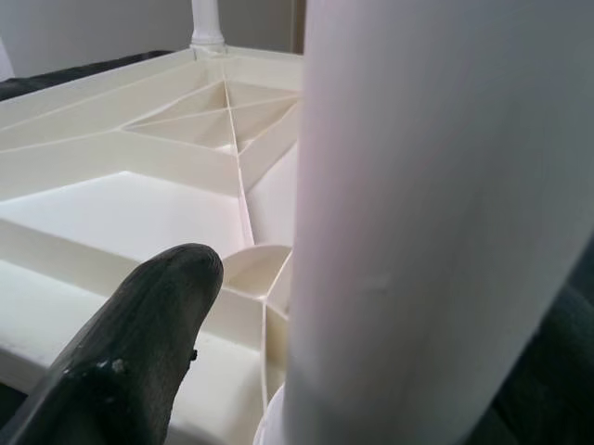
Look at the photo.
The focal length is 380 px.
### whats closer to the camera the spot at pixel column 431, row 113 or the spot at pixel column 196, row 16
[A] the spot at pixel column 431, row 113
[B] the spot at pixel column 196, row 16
[A]

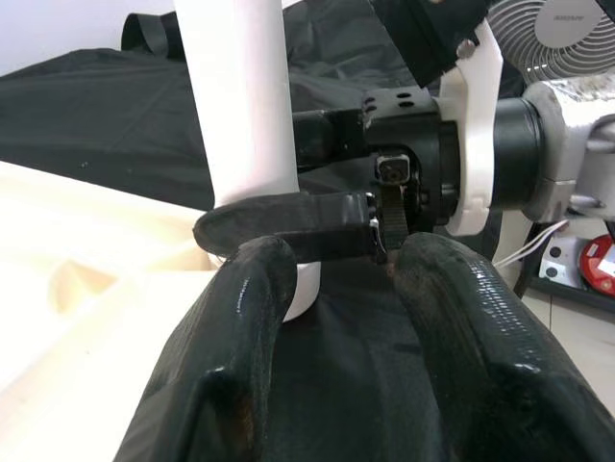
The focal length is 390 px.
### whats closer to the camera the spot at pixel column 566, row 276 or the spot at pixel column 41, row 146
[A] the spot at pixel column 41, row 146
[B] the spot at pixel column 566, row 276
[A]

